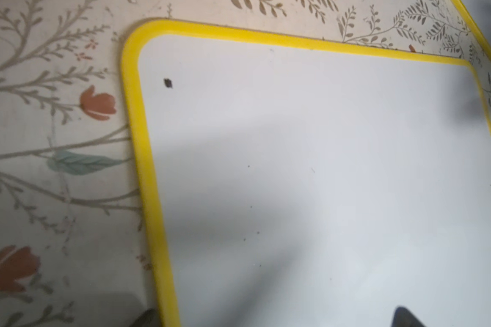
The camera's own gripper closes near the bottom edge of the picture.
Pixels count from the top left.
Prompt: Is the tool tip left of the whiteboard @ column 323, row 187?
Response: yes

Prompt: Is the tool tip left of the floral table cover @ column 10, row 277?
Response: no

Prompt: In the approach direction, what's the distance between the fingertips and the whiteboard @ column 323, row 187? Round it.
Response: Ignoring sideways offset, the whiteboard @ column 323, row 187 is ahead of the fingertips along the tool axis by 6 cm.

